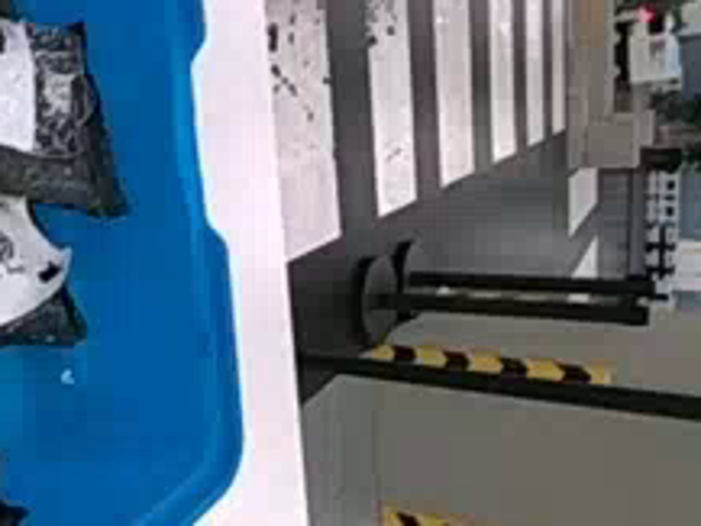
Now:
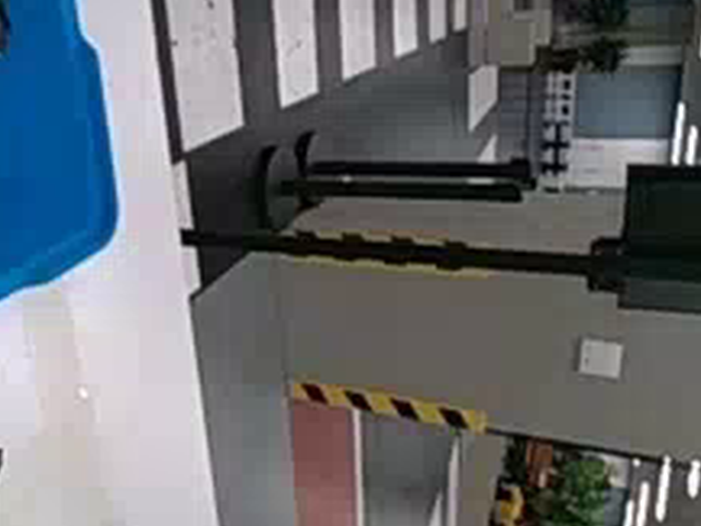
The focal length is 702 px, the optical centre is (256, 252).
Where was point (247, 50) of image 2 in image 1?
[345, 160]
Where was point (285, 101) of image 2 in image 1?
[383, 210]
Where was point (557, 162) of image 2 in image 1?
[662, 265]
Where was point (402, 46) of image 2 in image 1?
[500, 150]
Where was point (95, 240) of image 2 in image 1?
[211, 490]
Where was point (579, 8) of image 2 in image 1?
[681, 107]
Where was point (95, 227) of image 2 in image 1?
[213, 466]
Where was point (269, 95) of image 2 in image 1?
[367, 204]
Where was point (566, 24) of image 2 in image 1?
[668, 123]
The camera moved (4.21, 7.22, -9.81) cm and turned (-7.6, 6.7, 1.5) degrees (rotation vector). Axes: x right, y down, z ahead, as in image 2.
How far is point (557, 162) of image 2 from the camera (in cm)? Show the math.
In image 1: (662, 265)
Lens distortion: small
Without the rotation = (662, 265) rotated by (7.6, -6.7, -1.5) degrees = (560, 164)
Shift in x = 560 − 557 = 3 px, too small to triangulate
Estimated depth ≈ 1166.9 cm
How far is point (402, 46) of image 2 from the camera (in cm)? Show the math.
In image 1: (500, 150)
Lens distortion: small
Without the rotation = (500, 150) rotated by (7.6, -6.7, -1.5) degrees = (413, 52)
Shift in x = 413 − 402 = 11 px
Pixels from centre = 413 − 256 = 157 px
Depth = (focal length × move right − pixels from centre × move ahead) ÷ shift = (702 × 4.21 − 157 × (-9.81)) ÷ 11 = (2955.42 − (-1540.17)) ÷ 11 = 4495.59 ÷ 11 = 408.7 cm
